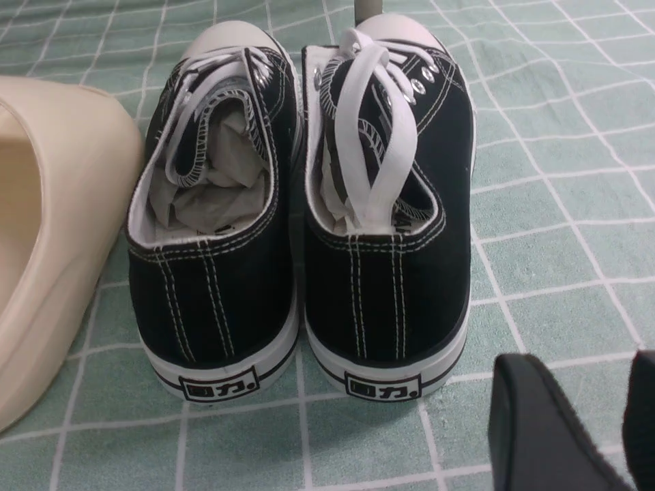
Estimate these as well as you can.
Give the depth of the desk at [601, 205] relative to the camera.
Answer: 0.324 metres
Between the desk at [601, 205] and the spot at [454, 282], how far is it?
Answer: 0.142 metres
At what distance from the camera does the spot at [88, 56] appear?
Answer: 0.497 metres
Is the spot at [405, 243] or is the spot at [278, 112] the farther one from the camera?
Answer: the spot at [278, 112]
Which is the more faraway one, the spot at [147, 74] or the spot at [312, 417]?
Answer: the spot at [147, 74]
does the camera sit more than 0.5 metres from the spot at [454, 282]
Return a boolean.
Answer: false
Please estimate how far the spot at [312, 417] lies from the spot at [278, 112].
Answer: 0.133 metres
